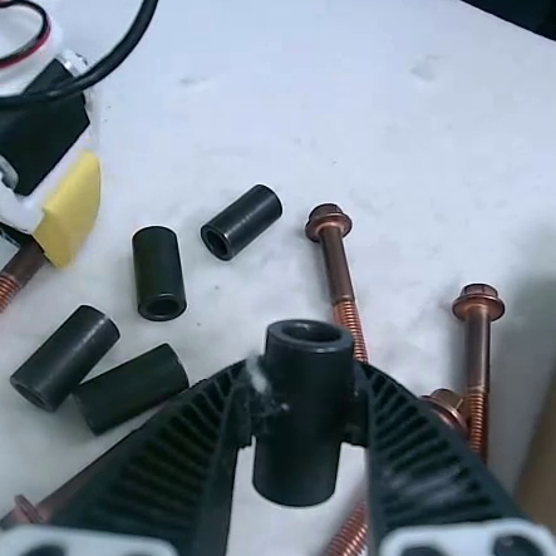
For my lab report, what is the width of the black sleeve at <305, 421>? About 2.2 cm.
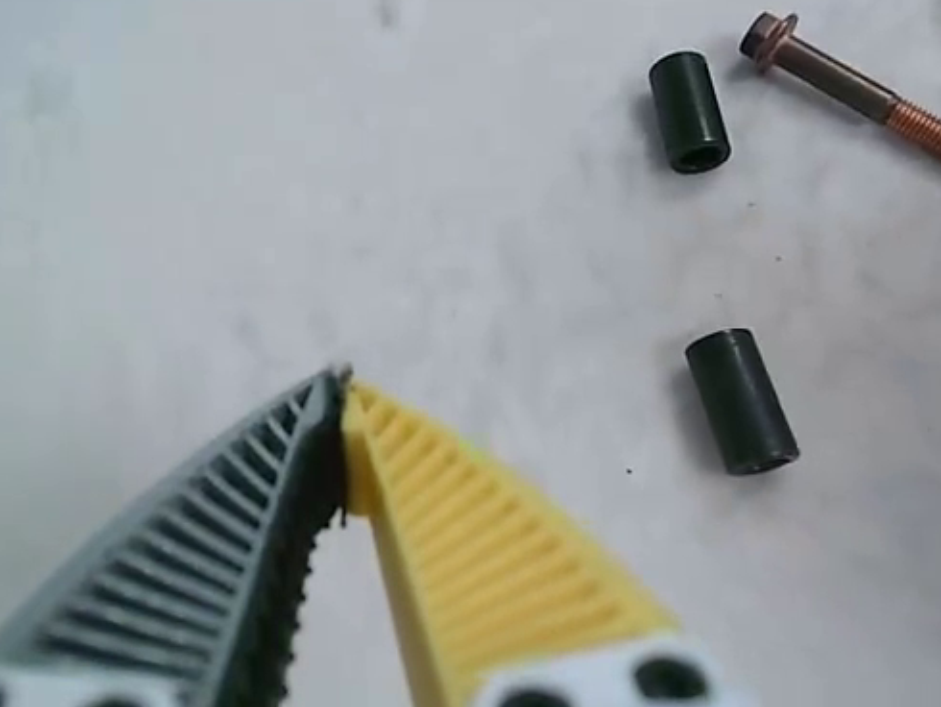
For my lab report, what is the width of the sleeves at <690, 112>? About 1.9 cm.
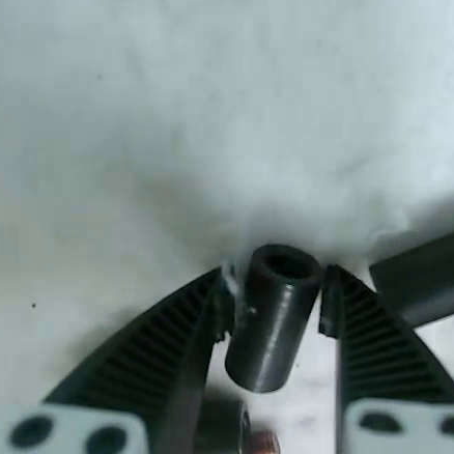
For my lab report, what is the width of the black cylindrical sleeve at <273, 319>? About 1.8 cm.
